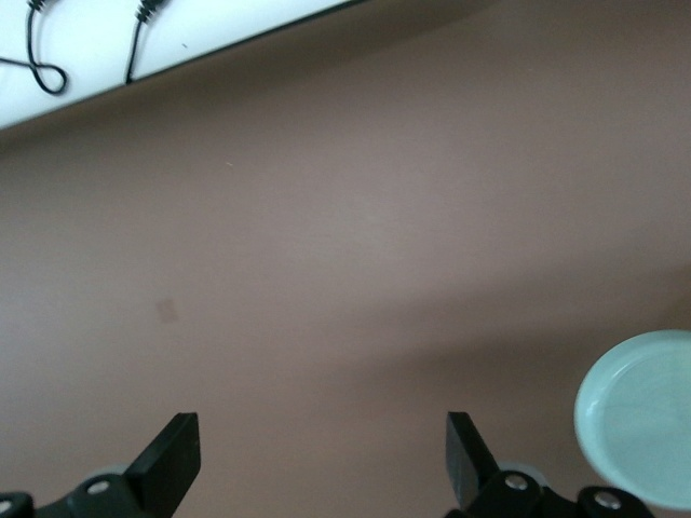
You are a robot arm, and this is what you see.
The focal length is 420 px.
I need to line up with the green plate at pixel <641, 421>. How far sideways? Measure in centimetres. Just the number. Positive means left. -> -30.1
From what the wrist cam shows, up or down to be dead-on the green plate at pixel <641, 421>? -> down
By how much should the gripper move forward to bring its tips level with the green plate at pixel <641, 421>? Measure in centimetres. Just the number. -> 23.9
